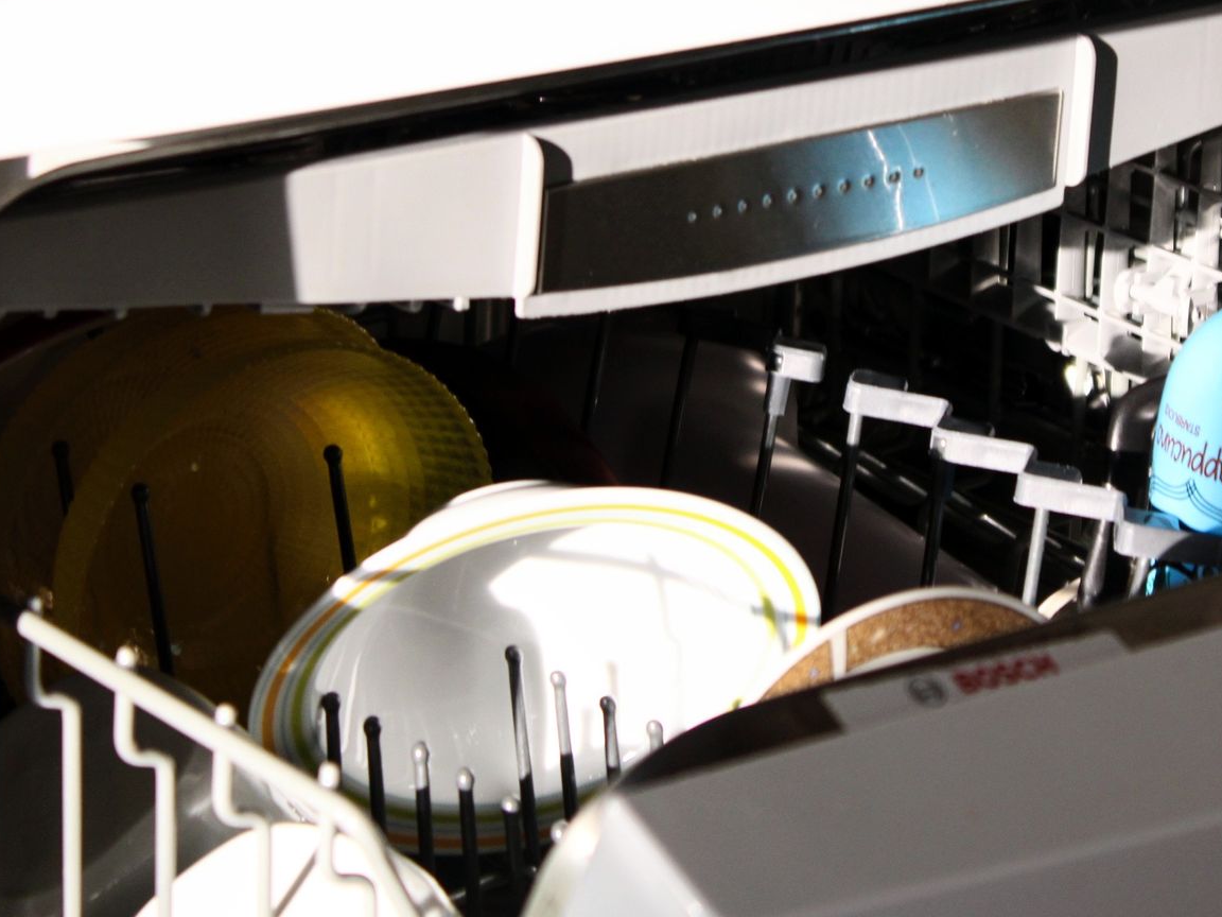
### What depth would a depth sensor at the camera report for the black rack tine at column 524, row 755? In m, please.
0.983m

### What depth would a depth sensor at the camera report for the white plate with colored stripe at column 559, row 612? In m, please.
1.084m

### What depth would a depth sensor at the camera report for pixel column 64, row 239? In m, please.
0.935m

### What depth would a depth sensor at the camera report for pixel column 886, row 559? In m, please.
1.243m

### What depth would a depth sensor at the camera report for pixel column 421, row 128? In m, please.
0.990m

